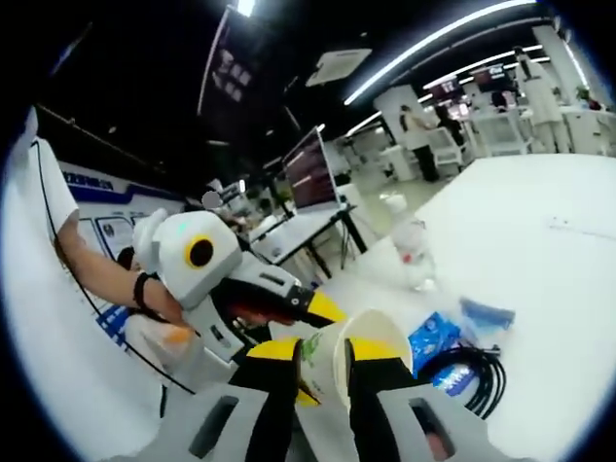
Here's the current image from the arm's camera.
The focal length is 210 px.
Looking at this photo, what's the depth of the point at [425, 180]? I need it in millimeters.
3118 millimetres
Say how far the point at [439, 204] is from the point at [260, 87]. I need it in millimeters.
694 millimetres
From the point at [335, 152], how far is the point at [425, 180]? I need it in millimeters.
2551 millimetres
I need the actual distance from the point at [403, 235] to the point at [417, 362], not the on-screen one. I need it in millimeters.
194 millimetres
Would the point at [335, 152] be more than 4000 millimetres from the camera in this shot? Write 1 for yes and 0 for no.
1
